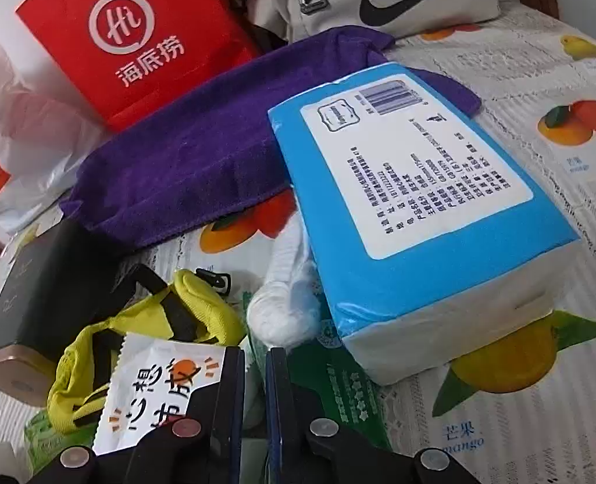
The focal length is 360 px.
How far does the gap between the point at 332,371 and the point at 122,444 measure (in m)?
0.091

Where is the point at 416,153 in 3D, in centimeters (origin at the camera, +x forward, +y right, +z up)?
(13.4, 4.7, 3.5)

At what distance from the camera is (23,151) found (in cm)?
35.8

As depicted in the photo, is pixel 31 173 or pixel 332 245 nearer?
pixel 332 245

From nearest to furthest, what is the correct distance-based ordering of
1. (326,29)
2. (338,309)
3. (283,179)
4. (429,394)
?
(338,309)
(429,394)
(283,179)
(326,29)

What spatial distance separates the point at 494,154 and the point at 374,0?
0.316 meters

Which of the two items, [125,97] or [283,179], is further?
[125,97]

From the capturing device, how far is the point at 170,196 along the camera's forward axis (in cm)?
23.4

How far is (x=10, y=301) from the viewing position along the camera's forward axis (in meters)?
0.182

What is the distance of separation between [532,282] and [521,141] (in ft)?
0.466

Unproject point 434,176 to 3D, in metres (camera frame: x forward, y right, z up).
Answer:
(0.123, 0.050, 0.024)

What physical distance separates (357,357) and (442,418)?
0.050m

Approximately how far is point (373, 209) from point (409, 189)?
0.015 m

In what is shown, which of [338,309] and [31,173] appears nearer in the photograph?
[338,309]

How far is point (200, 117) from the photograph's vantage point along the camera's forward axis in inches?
15.31

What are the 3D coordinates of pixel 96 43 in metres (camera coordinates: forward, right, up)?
(0.346, -0.240, 0.256)

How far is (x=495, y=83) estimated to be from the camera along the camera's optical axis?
0.813 feet

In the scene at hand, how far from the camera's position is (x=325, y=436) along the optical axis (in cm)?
7.2

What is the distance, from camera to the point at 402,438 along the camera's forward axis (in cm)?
11.9

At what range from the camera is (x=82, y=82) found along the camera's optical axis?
384mm

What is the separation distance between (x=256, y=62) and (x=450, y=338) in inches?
14.30

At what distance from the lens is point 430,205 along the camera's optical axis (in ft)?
0.378

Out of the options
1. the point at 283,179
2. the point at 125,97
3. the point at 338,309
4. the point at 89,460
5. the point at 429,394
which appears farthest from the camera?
the point at 125,97
